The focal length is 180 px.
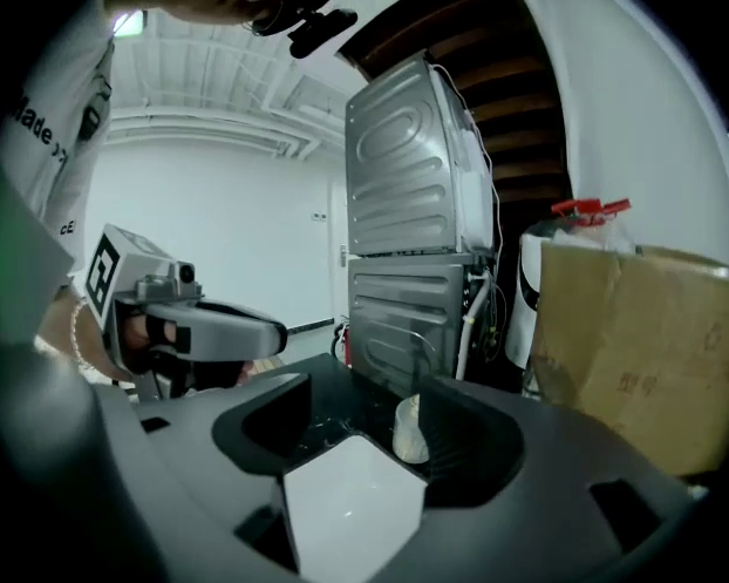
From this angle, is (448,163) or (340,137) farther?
(340,137)

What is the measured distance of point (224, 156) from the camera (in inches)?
51.54

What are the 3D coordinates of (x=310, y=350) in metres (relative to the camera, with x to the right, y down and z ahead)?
(-0.734, 0.790, 2.268)

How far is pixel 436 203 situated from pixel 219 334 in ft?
1.85

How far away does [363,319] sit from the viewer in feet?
2.50

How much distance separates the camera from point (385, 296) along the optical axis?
65.6 cm

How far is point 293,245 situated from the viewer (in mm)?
2034

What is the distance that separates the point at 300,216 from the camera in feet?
6.68

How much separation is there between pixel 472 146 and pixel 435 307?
0.59 meters

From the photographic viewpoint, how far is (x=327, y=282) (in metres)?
2.43

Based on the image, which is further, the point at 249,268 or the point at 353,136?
the point at 249,268

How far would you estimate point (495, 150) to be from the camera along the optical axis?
98.5 centimetres

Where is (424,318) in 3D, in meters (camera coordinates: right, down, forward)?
(0.193, 0.087, 0.548)

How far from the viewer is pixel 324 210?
2237 mm

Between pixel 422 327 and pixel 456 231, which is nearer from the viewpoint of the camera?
pixel 456 231

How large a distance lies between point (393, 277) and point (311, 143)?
1.97m

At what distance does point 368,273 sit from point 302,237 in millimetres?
1707
